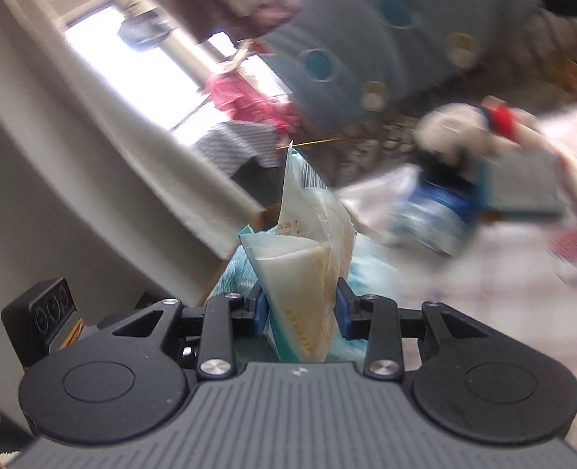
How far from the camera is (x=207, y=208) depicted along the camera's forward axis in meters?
1.150

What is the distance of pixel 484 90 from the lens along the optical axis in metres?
1.107

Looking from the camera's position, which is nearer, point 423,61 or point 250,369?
point 250,369

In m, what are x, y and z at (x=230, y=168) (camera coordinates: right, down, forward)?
(-0.294, -0.330, 1.393)

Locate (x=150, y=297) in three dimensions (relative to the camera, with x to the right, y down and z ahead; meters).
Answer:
(-0.786, 0.363, 1.471)

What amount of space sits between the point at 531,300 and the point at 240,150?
1364 millimetres

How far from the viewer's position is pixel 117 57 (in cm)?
151.8

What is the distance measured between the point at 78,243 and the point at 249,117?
146.3 cm

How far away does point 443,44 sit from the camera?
0.993 meters

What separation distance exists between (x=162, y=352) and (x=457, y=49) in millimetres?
1527

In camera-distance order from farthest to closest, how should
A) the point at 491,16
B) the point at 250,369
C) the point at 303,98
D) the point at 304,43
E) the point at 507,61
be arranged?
the point at 303,98 → the point at 304,43 → the point at 507,61 → the point at 491,16 → the point at 250,369

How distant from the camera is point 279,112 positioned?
2.038m

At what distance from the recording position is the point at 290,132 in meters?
2.094

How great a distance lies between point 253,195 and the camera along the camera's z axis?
4.790ft

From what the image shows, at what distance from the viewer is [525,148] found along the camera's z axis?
0.972 feet

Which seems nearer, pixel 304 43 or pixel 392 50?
pixel 392 50

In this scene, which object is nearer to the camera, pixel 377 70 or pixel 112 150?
pixel 112 150

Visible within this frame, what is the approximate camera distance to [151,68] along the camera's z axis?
6.090ft

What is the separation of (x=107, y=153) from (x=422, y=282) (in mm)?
1170

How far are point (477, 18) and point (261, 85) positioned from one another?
61.62 inches

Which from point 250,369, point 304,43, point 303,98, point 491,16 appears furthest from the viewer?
point 303,98

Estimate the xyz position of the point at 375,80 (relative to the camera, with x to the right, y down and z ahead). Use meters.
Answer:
(0.474, -0.845, 1.364)

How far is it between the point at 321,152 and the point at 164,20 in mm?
1533
